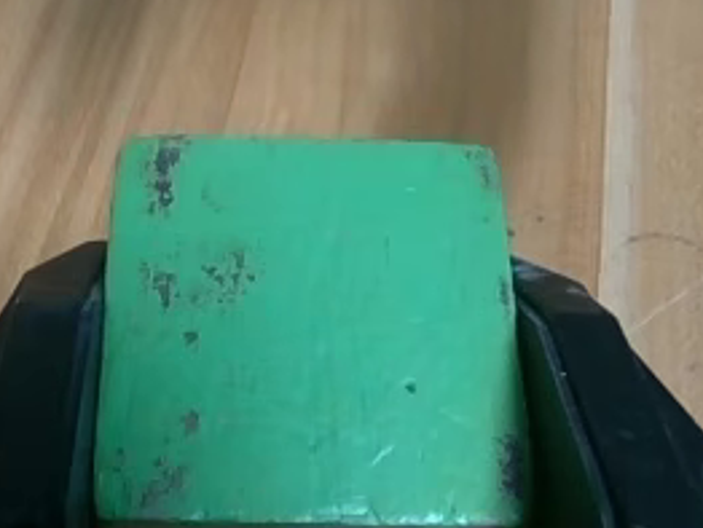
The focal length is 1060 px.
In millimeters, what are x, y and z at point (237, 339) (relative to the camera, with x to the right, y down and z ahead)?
(-11, 7, 98)

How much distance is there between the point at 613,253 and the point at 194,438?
0.474 feet

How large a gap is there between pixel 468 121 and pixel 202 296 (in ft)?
0.46

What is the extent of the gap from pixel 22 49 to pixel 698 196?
0.15 meters

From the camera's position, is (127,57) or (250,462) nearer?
(250,462)

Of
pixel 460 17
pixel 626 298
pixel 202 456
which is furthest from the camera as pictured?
pixel 460 17

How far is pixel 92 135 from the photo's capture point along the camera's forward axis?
21.3cm

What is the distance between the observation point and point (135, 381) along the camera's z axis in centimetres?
9.5

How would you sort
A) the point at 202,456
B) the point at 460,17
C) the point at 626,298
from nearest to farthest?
the point at 202,456 < the point at 626,298 < the point at 460,17

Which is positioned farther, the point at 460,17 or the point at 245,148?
the point at 460,17

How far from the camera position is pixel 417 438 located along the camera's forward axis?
0.315ft

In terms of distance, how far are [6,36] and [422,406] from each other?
0.16 m

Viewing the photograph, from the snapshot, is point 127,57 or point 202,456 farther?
point 127,57

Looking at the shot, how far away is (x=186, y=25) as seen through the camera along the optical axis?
0.23 m

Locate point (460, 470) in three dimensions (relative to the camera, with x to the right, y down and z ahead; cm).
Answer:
(0.9, 1.8, 9.6)

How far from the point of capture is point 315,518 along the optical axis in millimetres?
92

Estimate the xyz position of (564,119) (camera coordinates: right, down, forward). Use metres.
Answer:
(0.046, -0.032, 0.236)

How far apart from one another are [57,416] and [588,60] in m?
0.19

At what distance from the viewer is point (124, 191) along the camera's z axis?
4.08 inches

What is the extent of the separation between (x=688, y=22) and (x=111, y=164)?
14.0cm

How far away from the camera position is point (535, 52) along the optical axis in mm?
244

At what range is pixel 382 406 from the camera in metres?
0.10

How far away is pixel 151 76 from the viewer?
0.22 metres
